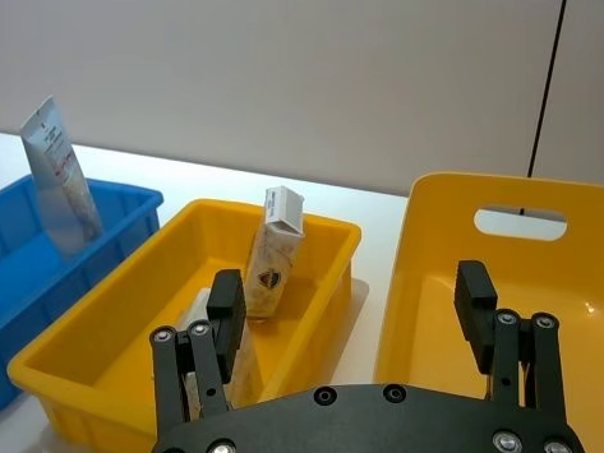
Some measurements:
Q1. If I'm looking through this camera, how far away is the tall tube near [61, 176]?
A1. approx. 18.0 in

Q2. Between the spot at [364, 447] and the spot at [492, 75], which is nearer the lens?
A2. the spot at [364, 447]

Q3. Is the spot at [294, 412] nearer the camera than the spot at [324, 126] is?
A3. yes

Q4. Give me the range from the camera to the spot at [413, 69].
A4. approx. 22.6 in

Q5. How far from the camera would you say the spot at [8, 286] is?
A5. approx. 20.6 in

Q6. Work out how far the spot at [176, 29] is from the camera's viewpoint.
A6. approx. 25.8 in

